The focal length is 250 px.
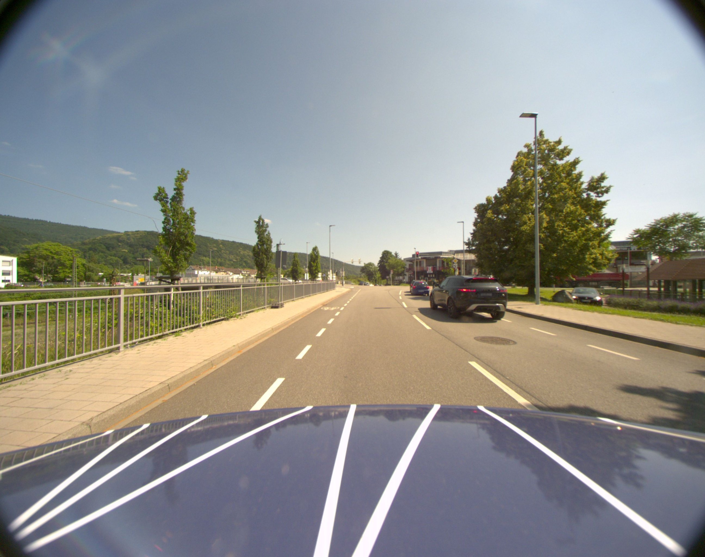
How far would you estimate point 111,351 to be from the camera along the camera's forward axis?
200 inches

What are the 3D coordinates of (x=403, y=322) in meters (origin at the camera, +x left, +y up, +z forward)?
(-1.92, -1.59, 9.56)

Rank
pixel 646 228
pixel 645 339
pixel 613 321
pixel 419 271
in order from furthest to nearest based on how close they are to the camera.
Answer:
1. pixel 419 271
2. pixel 646 228
3. pixel 613 321
4. pixel 645 339

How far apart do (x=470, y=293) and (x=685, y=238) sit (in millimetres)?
37972

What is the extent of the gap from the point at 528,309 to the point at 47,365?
16.1 m

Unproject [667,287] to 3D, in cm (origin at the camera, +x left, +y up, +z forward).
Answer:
(-2352, -50, 1859)

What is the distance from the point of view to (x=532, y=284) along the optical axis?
18.2 metres

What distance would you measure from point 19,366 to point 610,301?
30.2m

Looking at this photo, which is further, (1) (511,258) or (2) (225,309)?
(1) (511,258)

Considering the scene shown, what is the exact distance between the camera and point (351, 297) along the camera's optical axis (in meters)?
22.4

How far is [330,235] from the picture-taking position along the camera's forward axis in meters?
35.0

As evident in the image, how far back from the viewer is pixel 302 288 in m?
19.1

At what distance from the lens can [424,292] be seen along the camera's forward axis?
2243 centimetres

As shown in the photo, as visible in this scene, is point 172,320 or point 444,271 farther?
point 444,271

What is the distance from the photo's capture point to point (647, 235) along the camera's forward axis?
28781 mm

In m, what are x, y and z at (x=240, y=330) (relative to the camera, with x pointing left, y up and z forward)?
(3.57, -1.55, 7.79)

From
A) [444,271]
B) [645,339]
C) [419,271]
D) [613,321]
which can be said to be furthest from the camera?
[419,271]

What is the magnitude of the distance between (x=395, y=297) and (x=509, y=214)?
10.5 m

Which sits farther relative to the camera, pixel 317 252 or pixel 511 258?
pixel 317 252

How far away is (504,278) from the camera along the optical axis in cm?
2235

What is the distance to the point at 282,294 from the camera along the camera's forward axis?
48.5ft

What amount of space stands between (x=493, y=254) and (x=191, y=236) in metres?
18.1

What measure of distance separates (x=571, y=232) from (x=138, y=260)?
121ft
